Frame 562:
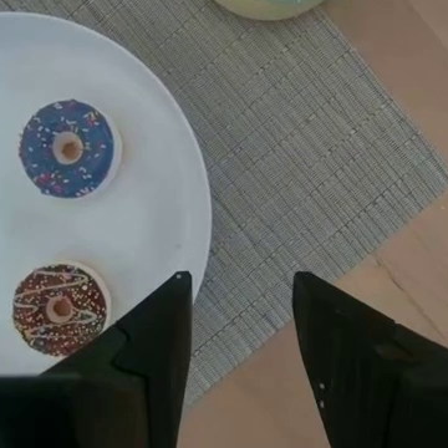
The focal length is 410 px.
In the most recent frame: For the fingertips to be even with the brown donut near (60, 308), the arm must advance 2.9 inches.
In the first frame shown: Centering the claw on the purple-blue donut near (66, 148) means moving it 3.2 inches to the left and 0.9 inches up.
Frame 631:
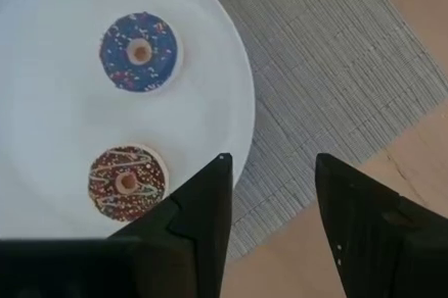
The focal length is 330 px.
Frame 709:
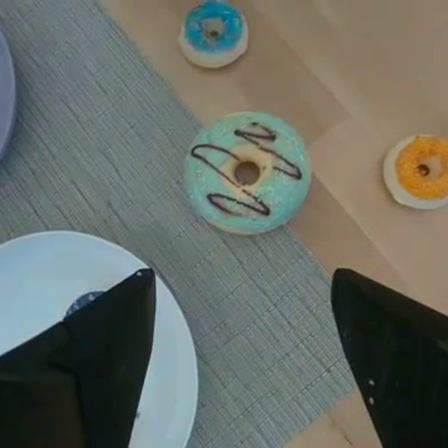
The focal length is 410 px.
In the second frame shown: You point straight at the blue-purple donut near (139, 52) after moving 2.9 inches to the left and 0.9 inches up.
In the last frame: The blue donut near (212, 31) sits 9.4 inches from the gripper's fingertips.
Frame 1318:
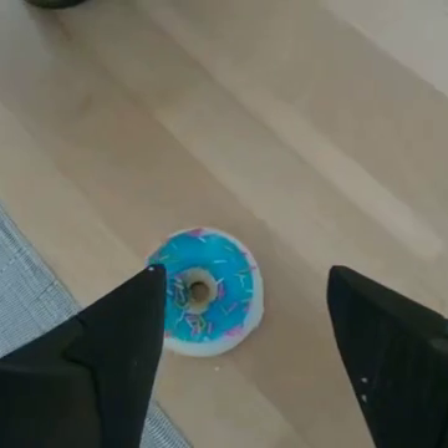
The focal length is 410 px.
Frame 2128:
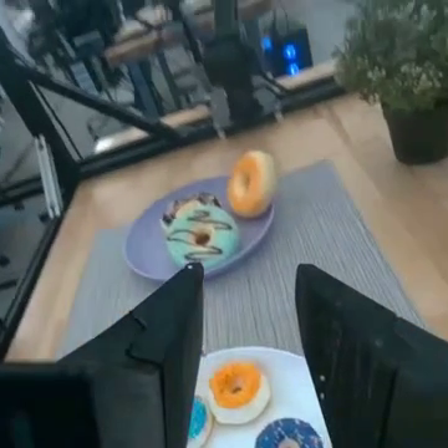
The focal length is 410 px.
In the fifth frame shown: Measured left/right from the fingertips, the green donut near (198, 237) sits 1.1 inches to the left.
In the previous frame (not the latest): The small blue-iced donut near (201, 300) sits 2.0 inches from the gripper's fingertips.
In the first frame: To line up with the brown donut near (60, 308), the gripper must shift left.
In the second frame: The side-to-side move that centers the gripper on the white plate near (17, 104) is 6.3 inches to the left.
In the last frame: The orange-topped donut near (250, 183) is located 15.5 inches from the end effector's fingertips.
